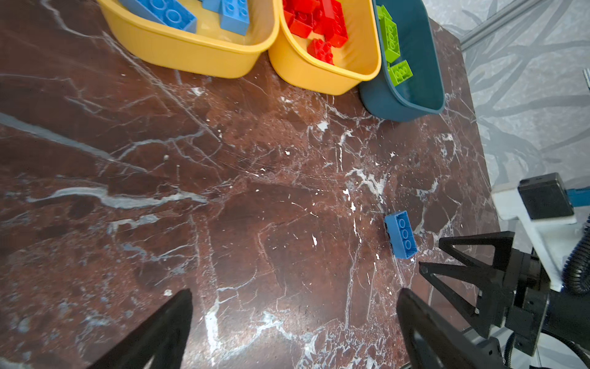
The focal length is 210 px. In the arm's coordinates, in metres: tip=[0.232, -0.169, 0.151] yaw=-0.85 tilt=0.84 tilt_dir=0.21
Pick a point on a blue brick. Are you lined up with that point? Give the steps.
Blue brick: pixel (234, 14)
Going straight down, the gripper lands at: (225, 267)
Offset right in the picture ≈ -0.016 m, after correcting for the viewing angle (in raw pixels, the point is right of the landing spot)
Offset up in the picture ≈ 0.268 m
Picture right, in the arm's axes = (cos(yaw), sin(yaw)) = (cos(-0.85), sin(-0.85)) = (0.660, -0.751)
Picture up, in the arm's axes = (-sin(yaw), cos(yaw)) = (0.751, 0.660)
Move = offset right × picture right + offset up × picture up = -0.016 × (0.660, -0.751) + 0.268 × (0.751, 0.660) = (0.191, 0.189) m
Target = tip + move = (0.232, -0.169) + (0.191, 0.189) = (0.423, 0.020) m
Length of the move = √(0.191² + 0.189²) = 0.269 m
Lined up (within 0.02 m)? 0.269 ≥ 0.02, so no
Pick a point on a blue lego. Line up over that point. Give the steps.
Blue lego: pixel (402, 241)
Going straight down, the gripper lands at: (225, 267)
Offset right in the picture ≈ 0.265 m
Offset up in the picture ≈ 0.021 m
Picture right, in the arm's axes = (cos(yaw), sin(yaw)) = (cos(-0.85), sin(-0.85)) = (0.660, -0.751)
Picture up, in the arm's axes = (-sin(yaw), cos(yaw)) = (0.751, 0.660)
Move = offset right × picture right + offset up × picture up = 0.265 × (0.660, -0.751) + 0.021 × (0.751, 0.660) = (0.191, -0.185) m
Target = tip + move = (0.232, -0.169) + (0.191, -0.185) = (0.423, -0.354) m
Length of the move = √(0.191² + (-0.185)²) = 0.266 m
Lined up already (within 0.02 m)? 0.266 ≥ 0.02, so no
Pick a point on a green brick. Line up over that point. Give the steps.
Green brick: pixel (388, 26)
Going straight down, the gripper lands at: (225, 267)
Offset right in the picture ≈ 0.237 m
Offset up in the picture ≈ 0.363 m
Picture right, in the arm's axes = (cos(yaw), sin(yaw)) = (cos(-0.85), sin(-0.85)) = (0.660, -0.751)
Picture up, in the arm's axes = (-sin(yaw), cos(yaw)) = (0.751, 0.660)
Move = offset right × picture right + offset up × picture up = 0.237 × (0.660, -0.751) + 0.363 × (0.751, 0.660) = (0.429, 0.062) m
Target = tip + move = (0.232, -0.169) + (0.429, 0.062) = (0.661, -0.107) m
Length of the move = √(0.429² + 0.062²) = 0.433 m
Lined up already (within 0.02 m)? 0.433 ≥ 0.02, so no
